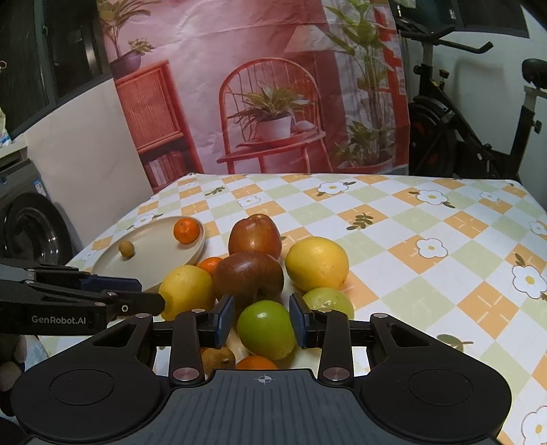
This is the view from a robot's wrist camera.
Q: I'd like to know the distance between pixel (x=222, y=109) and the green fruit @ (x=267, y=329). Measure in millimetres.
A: 867 mm
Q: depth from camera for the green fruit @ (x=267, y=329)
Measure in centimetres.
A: 18.0 cm
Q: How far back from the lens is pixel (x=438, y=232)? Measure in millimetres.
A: 274 mm
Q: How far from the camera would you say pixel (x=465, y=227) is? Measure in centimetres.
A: 26.5 cm
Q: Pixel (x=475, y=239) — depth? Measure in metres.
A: 0.241 m
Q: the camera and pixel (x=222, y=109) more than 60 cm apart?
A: yes
